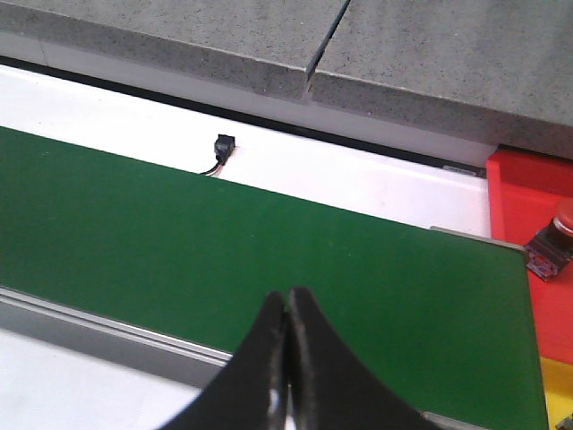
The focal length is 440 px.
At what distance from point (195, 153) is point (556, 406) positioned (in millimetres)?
415

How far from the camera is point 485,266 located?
341 millimetres

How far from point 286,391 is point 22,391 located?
1.051 feet

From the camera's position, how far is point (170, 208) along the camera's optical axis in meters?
0.359

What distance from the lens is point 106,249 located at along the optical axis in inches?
12.88

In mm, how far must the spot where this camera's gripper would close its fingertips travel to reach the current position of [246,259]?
216

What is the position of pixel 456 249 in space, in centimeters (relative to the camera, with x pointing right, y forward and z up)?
(13.6, 35.1, -3.6)

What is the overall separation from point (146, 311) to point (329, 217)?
15.8cm

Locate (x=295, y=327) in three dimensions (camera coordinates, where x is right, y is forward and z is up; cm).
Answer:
(0.2, 9.1, -2.5)

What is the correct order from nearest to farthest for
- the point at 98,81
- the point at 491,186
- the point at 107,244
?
1. the point at 107,244
2. the point at 491,186
3. the point at 98,81

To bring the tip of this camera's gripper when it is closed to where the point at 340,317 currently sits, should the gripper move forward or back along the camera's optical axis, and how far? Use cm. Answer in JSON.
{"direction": "forward", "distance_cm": 18.6}

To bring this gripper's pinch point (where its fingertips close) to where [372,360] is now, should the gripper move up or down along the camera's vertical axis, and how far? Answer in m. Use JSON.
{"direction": "down", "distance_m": 0.068}

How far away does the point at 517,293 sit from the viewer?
0.327 metres

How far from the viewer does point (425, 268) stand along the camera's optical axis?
13.23 inches

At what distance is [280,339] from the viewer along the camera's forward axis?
87 millimetres

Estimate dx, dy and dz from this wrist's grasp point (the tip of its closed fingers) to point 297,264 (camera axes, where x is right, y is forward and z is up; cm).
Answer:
(0.7, 21.4, -1.3)

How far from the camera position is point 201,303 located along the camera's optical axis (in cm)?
30.2

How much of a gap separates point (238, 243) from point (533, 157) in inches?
13.73

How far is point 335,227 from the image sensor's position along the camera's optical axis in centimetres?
35.7

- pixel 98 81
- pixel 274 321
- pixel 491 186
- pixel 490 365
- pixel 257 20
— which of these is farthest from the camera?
pixel 98 81

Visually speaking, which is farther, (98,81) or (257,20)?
(98,81)

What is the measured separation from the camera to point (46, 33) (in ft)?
1.802

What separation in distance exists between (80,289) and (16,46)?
1.470ft

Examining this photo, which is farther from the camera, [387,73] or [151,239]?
[387,73]

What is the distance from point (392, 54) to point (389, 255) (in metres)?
0.281

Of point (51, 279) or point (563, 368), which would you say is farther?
point (563, 368)

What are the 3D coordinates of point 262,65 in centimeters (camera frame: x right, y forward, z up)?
(-2.3, 48.7, 15.3)
